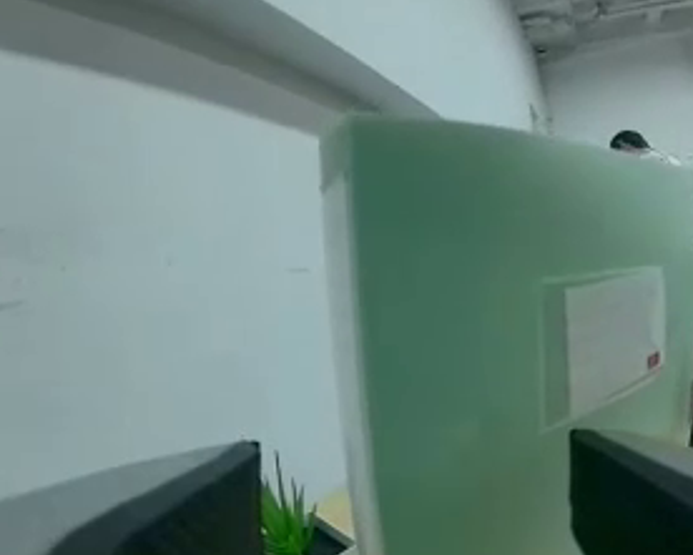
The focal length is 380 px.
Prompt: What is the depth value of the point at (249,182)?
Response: Approx. 30.9 inches

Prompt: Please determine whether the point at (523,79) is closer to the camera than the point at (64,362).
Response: No

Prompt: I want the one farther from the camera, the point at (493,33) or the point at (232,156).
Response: The point at (493,33)

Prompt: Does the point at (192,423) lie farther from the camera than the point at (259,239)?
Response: No

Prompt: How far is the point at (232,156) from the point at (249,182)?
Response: Approx. 2.5 inches

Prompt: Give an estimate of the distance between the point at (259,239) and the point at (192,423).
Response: Approx. 15.2 inches

